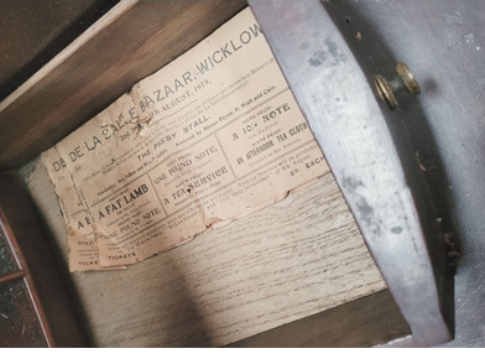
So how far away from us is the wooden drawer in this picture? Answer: 47.0 cm
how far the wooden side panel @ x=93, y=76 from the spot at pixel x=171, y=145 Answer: 5.6 cm
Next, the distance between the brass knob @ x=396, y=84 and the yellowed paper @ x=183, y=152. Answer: 12.7 cm
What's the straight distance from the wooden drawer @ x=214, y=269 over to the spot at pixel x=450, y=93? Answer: 15.6 cm
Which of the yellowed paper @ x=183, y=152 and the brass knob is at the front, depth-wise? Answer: the brass knob
